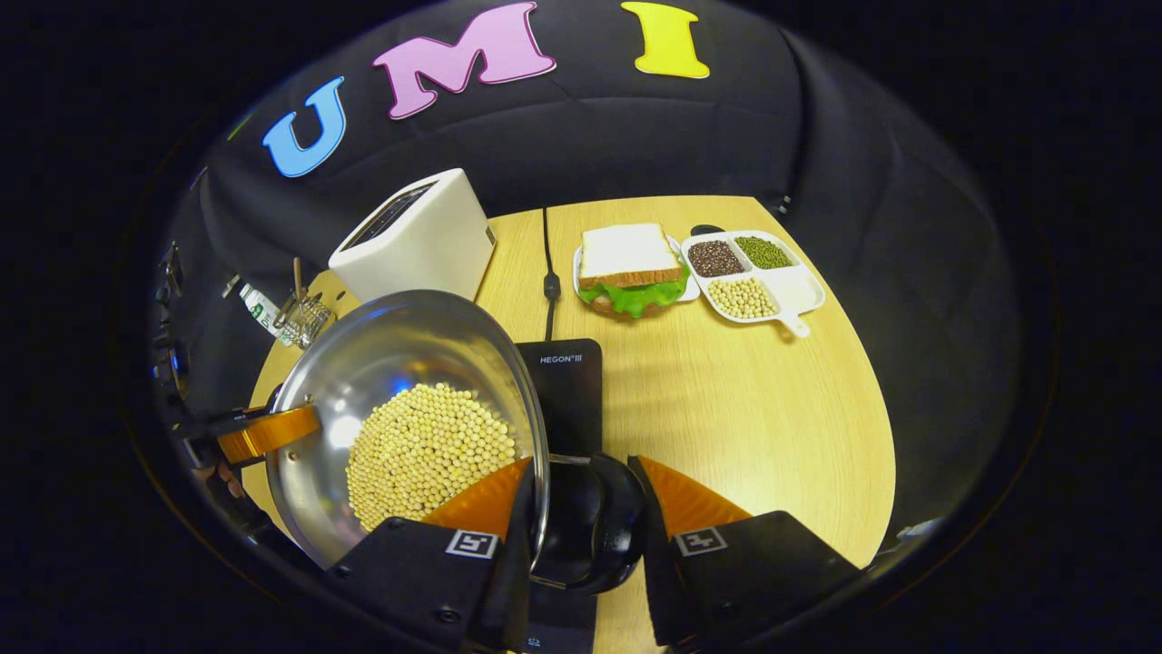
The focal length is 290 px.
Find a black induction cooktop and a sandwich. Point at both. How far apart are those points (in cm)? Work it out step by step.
Black induction cooktop: pixel (563, 361), depth ≈ 22.1 cm
Sandwich: pixel (631, 273), depth ≈ 26.7 cm
Offset across the image ≈ 10.7 cm
Depth offset = 26.7 − 22.1 = 4.6 cm
Straight-line distance = √(offset across the image² + depth offset²) = √(10.7² + 4.6²) = 11.6 cm
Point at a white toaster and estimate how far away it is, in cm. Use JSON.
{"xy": [421, 243], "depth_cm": 25.1}
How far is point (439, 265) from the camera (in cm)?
28.5
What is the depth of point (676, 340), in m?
0.265
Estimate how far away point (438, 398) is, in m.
0.209
